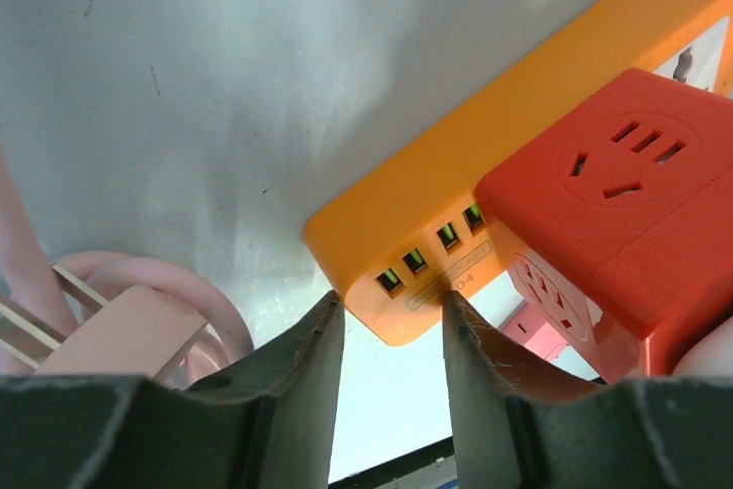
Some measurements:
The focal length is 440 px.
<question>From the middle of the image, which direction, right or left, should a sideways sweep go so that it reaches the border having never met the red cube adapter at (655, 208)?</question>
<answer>left</answer>
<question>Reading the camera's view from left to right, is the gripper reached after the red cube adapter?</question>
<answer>no</answer>
